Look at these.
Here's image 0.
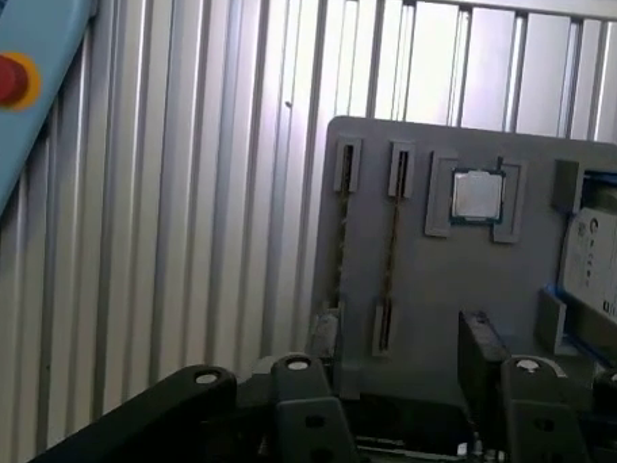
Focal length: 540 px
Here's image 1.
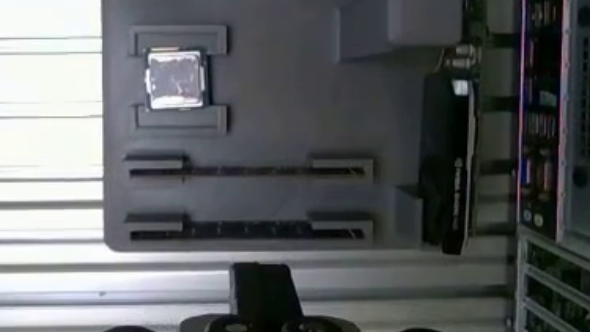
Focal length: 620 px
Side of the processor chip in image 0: right.
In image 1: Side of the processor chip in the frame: left.
